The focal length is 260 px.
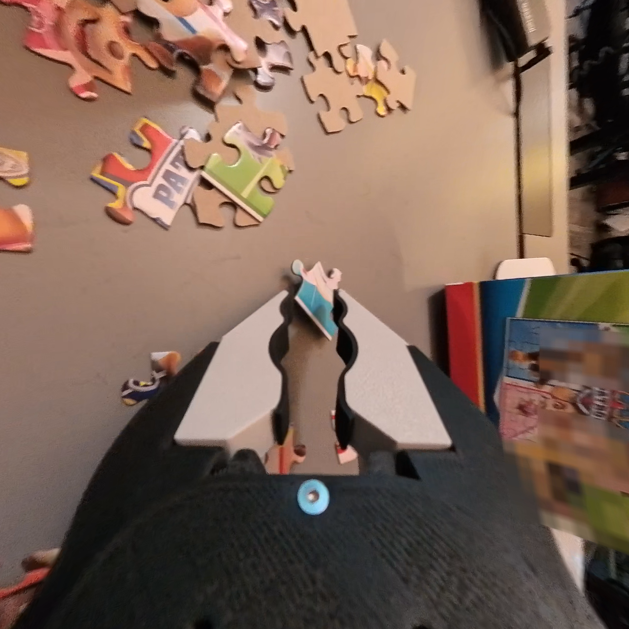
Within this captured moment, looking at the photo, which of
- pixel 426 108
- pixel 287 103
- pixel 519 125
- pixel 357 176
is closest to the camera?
pixel 287 103

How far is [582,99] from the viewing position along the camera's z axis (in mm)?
1356

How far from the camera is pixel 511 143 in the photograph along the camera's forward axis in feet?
1.010

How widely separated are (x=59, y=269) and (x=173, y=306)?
0.043m

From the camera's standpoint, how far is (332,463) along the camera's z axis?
0.583 ft

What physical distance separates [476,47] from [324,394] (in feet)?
1.201

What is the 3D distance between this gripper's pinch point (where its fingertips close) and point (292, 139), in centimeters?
9.3

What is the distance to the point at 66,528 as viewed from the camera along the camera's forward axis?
0.108 meters

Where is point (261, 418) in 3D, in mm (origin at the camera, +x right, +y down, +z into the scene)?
(-14, 27, 68)

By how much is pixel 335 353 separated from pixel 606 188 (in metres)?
4.069

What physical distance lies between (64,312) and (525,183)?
1.506ft

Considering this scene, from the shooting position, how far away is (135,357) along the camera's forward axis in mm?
119

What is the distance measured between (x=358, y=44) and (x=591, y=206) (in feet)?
12.975

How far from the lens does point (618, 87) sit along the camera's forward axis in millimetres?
1174

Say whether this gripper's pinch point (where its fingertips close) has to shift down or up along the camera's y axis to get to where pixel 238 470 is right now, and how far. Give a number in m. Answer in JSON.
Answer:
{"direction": "down", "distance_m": 0.048}

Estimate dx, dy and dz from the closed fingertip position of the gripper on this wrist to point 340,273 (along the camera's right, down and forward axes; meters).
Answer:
(0.017, -0.013, 0.024)

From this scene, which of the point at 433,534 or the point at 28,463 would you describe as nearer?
the point at 433,534

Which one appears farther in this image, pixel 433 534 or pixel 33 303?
pixel 33 303

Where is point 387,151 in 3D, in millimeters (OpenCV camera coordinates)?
(56, -125, 201)

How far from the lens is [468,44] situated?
10.07 inches

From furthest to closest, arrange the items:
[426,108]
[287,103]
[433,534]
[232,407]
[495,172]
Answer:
[495,172], [426,108], [287,103], [232,407], [433,534]

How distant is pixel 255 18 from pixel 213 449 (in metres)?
0.207

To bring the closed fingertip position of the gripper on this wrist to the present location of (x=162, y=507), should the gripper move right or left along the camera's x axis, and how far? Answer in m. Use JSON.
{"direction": "left", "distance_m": 0.028}

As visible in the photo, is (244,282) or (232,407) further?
(244,282)

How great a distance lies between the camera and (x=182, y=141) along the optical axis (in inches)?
4.99

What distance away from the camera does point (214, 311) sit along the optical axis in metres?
0.137

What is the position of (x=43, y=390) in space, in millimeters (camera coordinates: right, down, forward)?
(-106, 30, 103)
